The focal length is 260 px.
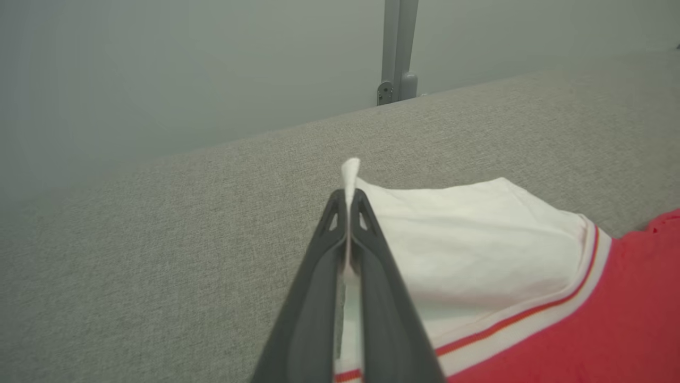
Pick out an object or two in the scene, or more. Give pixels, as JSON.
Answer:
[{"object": "white sleeve", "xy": [467, 234]}]

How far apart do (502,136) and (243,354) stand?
0.783 feet

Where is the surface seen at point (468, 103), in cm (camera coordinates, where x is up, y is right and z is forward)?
(7.9, 12.6, 25.2)

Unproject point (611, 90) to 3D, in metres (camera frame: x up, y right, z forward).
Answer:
(0.098, 0.285, 0.257)

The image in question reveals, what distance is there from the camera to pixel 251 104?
491 mm

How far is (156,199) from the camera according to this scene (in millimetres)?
197

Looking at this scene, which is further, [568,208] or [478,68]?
[478,68]

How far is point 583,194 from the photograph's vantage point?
0.170m

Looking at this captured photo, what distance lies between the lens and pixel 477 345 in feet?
0.419

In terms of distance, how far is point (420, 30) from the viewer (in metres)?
0.476

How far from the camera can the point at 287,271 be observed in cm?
14.9

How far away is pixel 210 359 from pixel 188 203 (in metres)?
0.110

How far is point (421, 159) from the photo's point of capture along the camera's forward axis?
0.662 feet

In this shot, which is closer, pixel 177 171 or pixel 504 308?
pixel 504 308

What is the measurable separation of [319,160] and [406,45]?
1.314 feet

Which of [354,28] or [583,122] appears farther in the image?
[354,28]

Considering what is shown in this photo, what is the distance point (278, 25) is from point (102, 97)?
0.305 m

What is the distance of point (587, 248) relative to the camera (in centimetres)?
14.8
